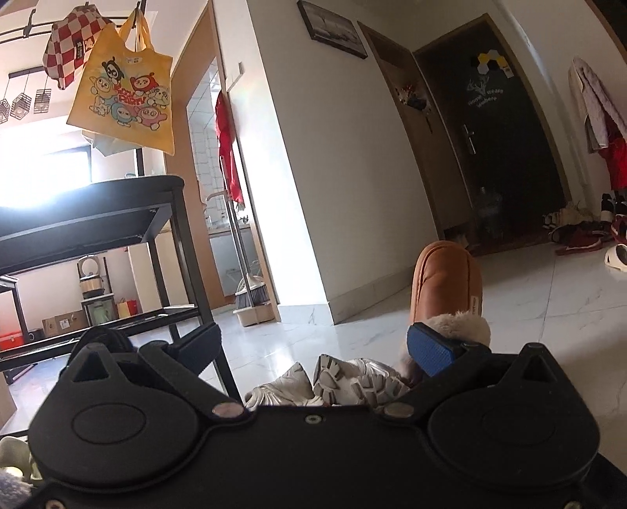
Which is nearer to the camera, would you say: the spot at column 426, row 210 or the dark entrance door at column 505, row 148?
spot at column 426, row 210

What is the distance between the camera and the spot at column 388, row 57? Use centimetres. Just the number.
203.3

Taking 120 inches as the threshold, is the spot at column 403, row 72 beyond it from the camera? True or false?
false

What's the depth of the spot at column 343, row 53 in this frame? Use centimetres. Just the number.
152.5

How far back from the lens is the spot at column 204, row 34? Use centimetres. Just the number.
164.0

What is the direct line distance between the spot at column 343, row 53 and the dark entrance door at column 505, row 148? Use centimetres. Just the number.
159.6

